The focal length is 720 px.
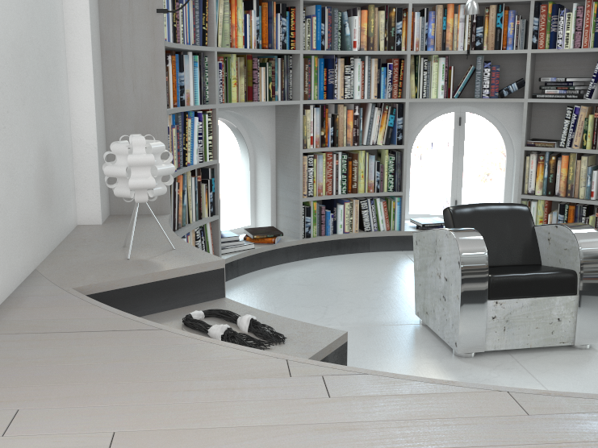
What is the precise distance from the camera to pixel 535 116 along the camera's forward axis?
6.03 metres

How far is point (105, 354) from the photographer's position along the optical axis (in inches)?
79.3

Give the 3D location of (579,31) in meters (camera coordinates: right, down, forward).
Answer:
(2.12, -1.45, 5.50)

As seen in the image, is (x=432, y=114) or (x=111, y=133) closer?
(x=111, y=133)

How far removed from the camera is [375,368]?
3.66 metres

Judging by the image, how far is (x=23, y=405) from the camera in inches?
66.6

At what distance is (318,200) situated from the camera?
20.2 feet

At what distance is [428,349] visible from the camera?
393cm

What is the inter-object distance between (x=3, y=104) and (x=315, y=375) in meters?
1.53

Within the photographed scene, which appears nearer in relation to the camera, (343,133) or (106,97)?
(106,97)

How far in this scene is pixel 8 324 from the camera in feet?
7.39

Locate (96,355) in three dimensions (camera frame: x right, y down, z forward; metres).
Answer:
(-0.57, 0.37, 2.00)

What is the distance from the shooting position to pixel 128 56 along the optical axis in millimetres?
3899

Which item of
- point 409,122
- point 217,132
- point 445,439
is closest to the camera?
point 445,439

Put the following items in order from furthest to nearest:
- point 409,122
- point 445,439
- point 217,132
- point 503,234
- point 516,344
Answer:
point 409,122 → point 217,132 → point 503,234 → point 516,344 → point 445,439

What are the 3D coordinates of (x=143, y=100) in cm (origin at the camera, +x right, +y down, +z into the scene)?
(-87, -69, 395)

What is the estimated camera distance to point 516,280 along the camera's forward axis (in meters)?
3.79

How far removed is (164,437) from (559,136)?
5192 millimetres

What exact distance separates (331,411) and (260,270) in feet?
12.6

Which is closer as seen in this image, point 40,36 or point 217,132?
point 40,36

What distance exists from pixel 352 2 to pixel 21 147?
3535 millimetres

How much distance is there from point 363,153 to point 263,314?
10.6 feet

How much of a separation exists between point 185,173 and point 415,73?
92.0 inches
